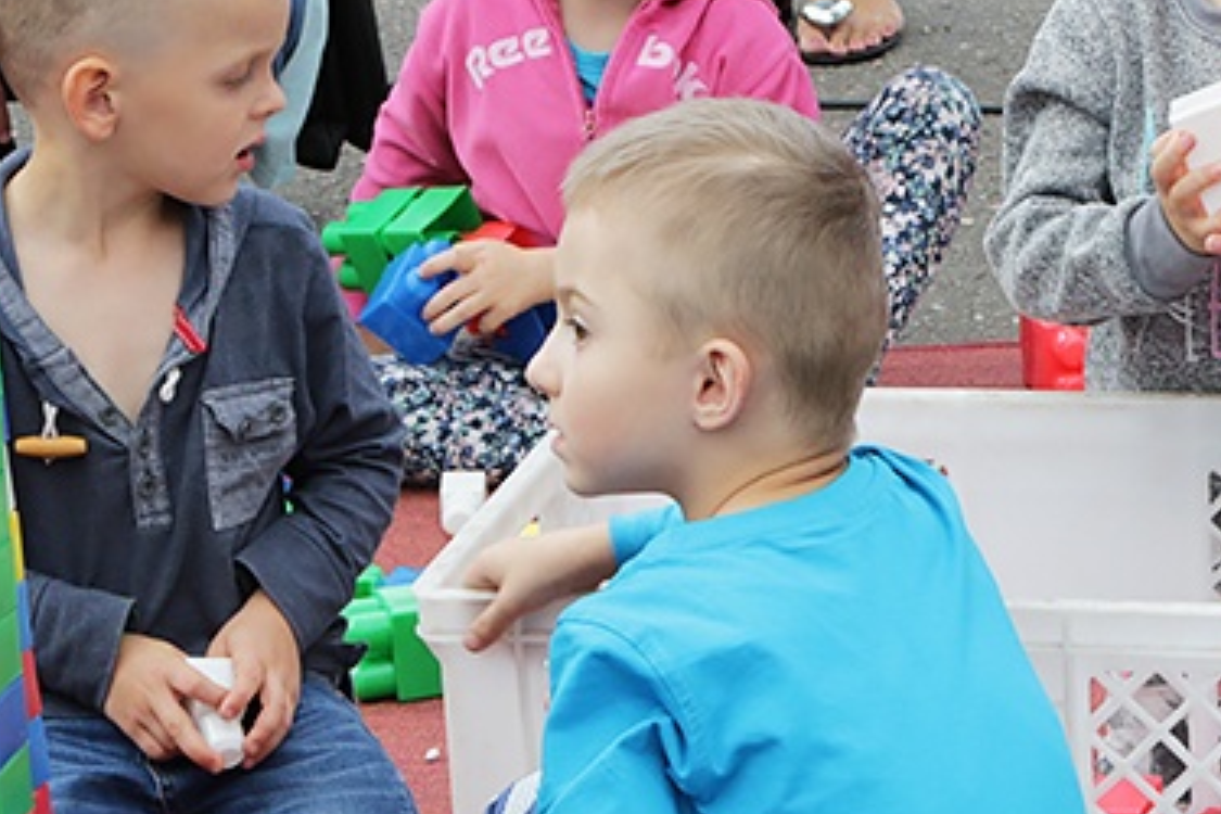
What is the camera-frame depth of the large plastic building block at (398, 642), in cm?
362.9
